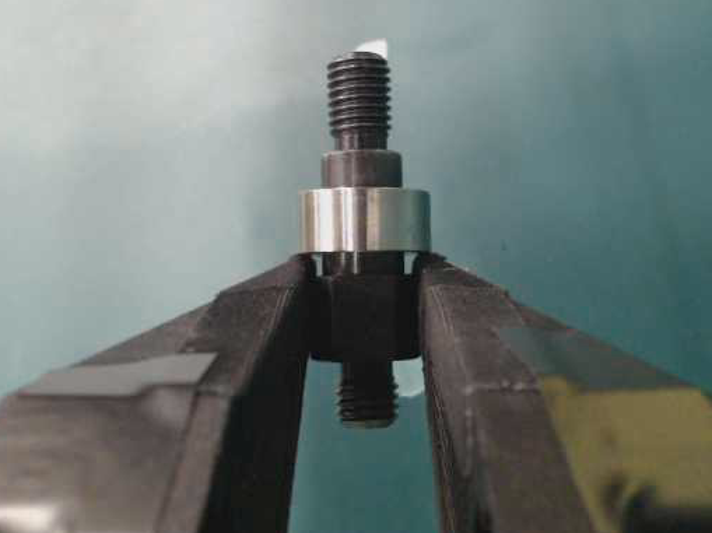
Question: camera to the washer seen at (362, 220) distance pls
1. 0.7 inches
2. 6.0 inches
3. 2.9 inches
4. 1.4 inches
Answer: 2

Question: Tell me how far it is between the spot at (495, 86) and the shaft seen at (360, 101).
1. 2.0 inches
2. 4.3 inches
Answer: 2

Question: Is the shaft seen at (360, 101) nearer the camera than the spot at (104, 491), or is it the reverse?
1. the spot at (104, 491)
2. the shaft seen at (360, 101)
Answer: 1

